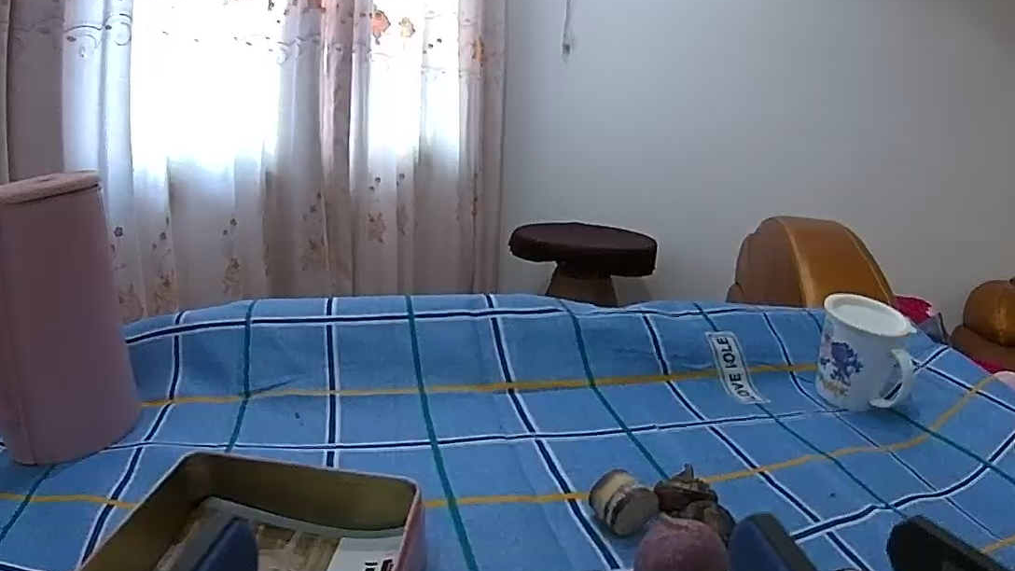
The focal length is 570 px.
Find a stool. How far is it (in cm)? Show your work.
Position in the image: (588, 255)
Edges: (509, 250), (650, 273)
Span in the image = √((650 - 509)² + (273 - 250)²) = 143 px
Actual span ≈ 57.5 cm
Distance = focal length × actual span / span in the image = 570 × 57.5 / 143 = 229.2 cm
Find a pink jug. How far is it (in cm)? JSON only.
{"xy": [43, 293], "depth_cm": 32.2}
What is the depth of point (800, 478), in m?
0.38
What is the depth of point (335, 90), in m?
1.48
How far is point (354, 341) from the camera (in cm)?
51.3
